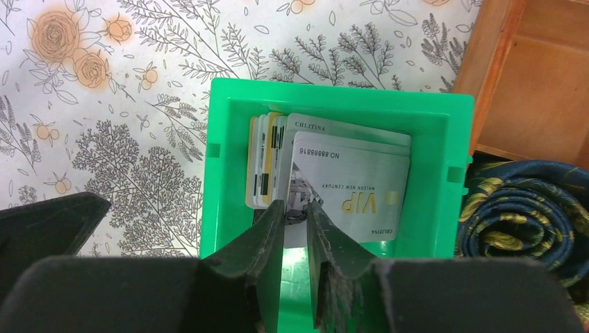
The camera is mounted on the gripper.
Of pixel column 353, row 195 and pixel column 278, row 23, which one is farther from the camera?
pixel column 278, row 23
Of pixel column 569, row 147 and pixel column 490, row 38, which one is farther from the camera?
pixel column 569, row 147
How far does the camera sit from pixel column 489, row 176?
145 mm
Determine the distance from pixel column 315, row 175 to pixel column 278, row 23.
129 mm
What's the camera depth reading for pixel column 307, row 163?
144 mm
